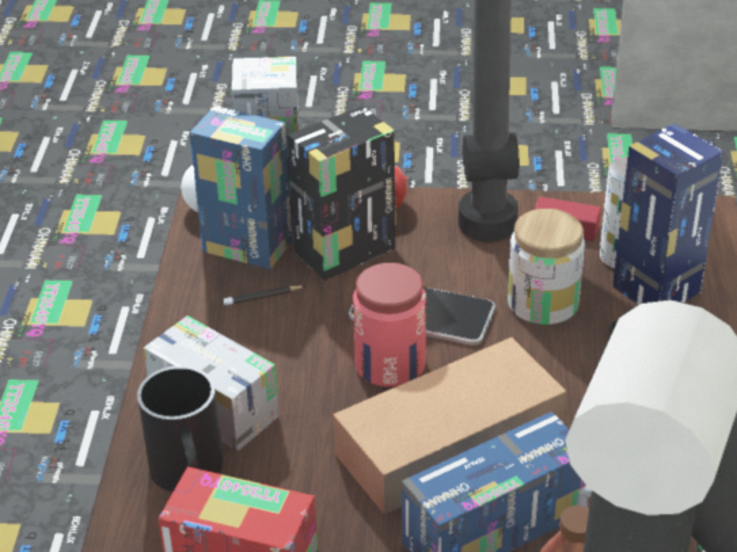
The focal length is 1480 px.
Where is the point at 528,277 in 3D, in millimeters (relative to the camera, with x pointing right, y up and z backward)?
(177, -2, -1639)

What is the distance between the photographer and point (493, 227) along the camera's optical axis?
1782mm

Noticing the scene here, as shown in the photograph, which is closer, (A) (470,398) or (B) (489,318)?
(A) (470,398)

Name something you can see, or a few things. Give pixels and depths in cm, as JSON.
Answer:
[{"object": "jar", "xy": [546, 266], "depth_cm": 162.0}, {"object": "box", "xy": [441, 417], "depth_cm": 148.9}]

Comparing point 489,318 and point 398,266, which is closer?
point 398,266

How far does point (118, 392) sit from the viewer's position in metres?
2.604

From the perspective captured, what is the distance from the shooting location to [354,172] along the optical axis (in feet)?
5.516

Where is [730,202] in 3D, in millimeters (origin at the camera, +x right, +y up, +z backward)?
(457, 92, -1856)

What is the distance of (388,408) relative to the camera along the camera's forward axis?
4.919 ft

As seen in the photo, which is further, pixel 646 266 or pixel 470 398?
pixel 646 266

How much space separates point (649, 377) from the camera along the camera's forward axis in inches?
31.63

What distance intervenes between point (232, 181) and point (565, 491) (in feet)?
1.793

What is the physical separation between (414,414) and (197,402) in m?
0.220

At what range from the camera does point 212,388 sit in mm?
1460

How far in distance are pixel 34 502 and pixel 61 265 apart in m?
0.610

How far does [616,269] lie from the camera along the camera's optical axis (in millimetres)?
1710

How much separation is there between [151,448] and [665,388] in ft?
2.552

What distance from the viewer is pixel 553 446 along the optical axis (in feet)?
4.631
